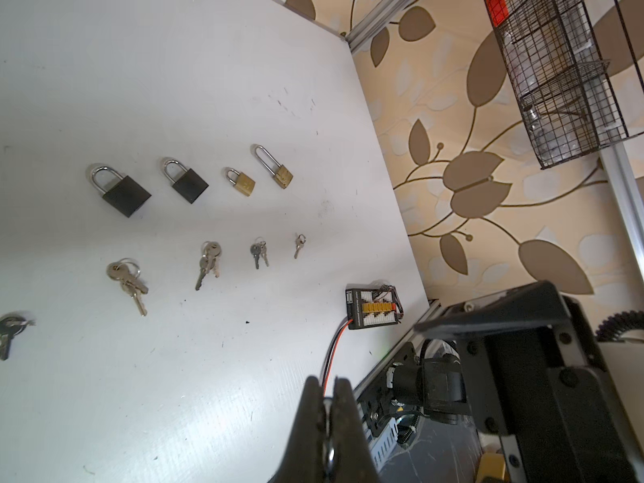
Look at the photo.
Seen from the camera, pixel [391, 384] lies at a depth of 19 in.
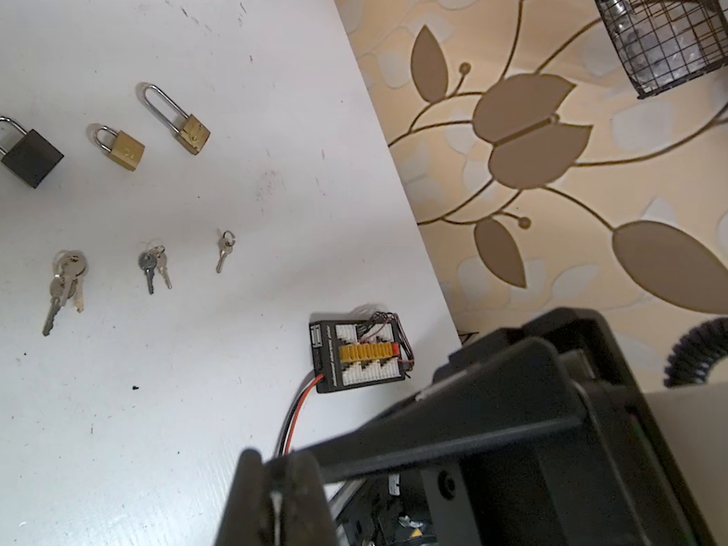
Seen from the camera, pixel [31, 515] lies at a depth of 10 in.
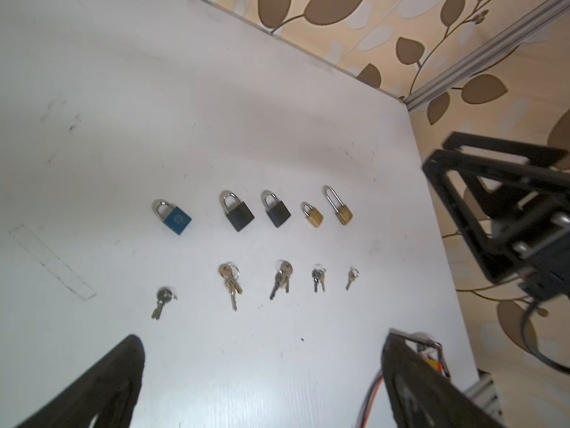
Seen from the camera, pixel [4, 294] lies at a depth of 7 in.
